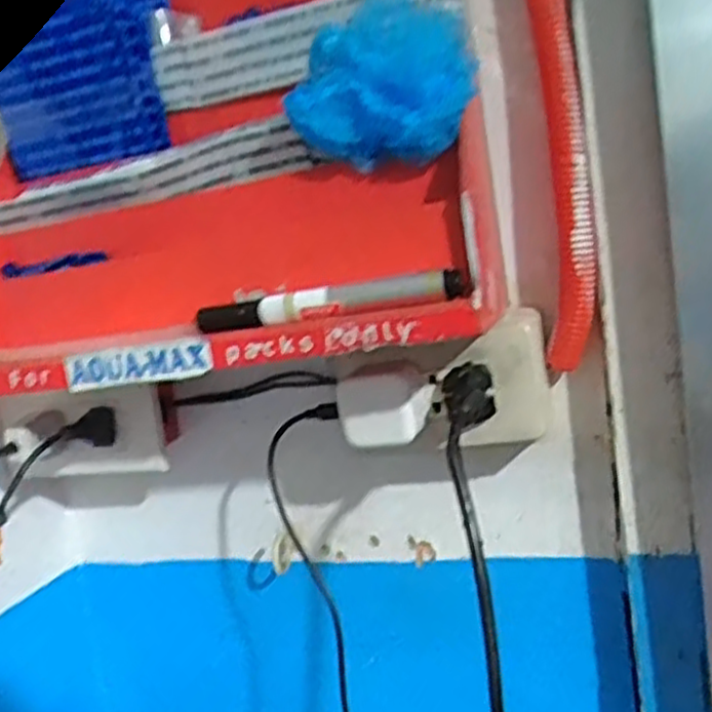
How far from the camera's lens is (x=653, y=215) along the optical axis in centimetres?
41.3

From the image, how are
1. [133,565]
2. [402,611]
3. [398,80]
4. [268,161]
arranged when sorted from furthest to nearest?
[133,565] > [402,611] > [268,161] > [398,80]

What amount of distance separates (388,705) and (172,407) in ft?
0.86

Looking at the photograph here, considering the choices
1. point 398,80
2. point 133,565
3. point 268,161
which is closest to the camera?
point 398,80

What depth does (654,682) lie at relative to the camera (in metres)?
0.47

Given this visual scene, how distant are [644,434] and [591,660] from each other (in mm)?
171

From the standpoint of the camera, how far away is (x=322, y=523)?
54.5 centimetres

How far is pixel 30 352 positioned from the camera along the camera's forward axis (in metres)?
0.45

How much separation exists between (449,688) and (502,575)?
89mm

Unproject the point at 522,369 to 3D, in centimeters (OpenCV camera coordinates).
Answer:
(9.3, 0.8, 43.8)

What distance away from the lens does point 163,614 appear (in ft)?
1.95

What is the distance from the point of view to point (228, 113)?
481mm

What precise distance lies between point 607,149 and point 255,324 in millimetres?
213

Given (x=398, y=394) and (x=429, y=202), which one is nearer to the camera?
(x=429, y=202)

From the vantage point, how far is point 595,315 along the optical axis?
17.75 inches

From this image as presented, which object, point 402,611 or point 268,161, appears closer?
point 268,161

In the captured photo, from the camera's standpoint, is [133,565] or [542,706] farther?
[133,565]

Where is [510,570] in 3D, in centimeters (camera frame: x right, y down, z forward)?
(10.3, 14.3, 51.9)

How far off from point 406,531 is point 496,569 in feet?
0.21

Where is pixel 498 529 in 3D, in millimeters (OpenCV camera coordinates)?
(94, 115, 513)

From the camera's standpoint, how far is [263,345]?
0.39 metres

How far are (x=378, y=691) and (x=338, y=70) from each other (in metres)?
0.41

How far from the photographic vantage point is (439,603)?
0.51 m
